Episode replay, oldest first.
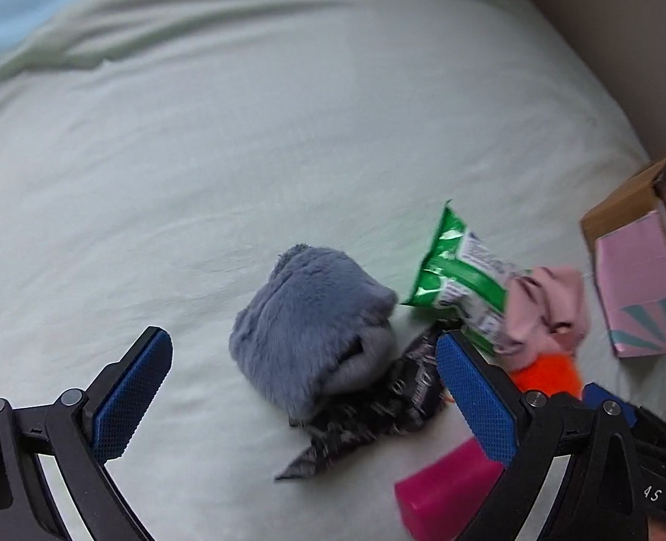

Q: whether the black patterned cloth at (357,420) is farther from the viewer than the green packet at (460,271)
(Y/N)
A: N
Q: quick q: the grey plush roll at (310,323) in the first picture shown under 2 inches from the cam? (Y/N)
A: N
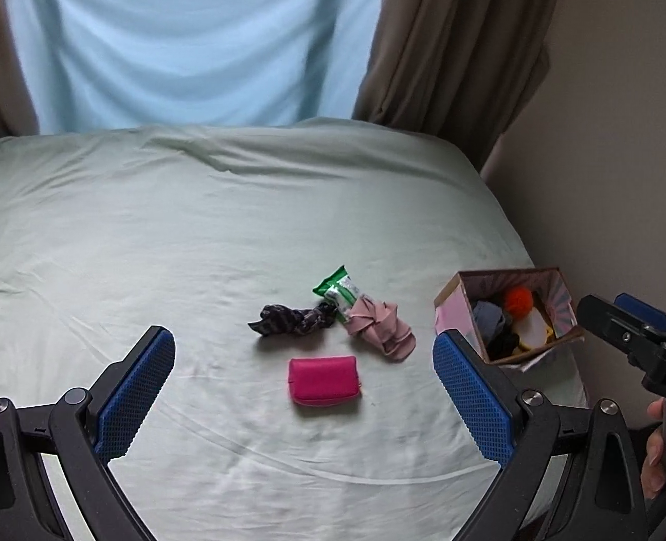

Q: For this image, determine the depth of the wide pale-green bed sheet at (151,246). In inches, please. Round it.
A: 20
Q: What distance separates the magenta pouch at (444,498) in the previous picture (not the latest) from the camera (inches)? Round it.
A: 6
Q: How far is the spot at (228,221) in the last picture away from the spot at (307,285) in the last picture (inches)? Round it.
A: 8
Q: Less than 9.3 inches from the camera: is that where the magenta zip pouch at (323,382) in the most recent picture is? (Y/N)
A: N
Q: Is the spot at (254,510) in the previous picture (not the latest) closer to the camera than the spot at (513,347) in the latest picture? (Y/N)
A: Y
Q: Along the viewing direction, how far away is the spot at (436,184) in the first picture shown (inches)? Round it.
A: 9
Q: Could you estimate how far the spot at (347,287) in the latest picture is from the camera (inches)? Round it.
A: 21
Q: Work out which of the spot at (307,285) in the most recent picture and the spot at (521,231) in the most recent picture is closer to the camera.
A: spot at (307,285) in the most recent picture
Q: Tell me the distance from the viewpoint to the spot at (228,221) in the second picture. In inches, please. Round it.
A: 23
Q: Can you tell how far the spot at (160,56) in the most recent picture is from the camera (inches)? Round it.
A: 27
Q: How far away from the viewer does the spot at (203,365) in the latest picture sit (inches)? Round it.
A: 17
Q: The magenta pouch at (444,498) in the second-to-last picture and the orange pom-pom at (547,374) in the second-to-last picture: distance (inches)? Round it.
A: 4
